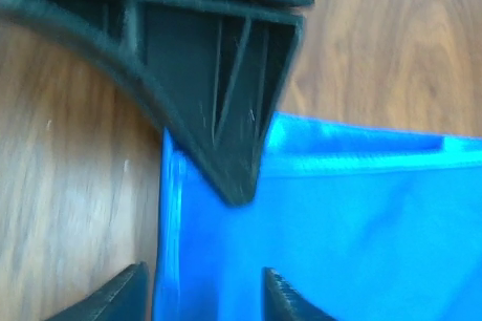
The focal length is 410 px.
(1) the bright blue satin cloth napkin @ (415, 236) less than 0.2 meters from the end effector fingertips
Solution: yes
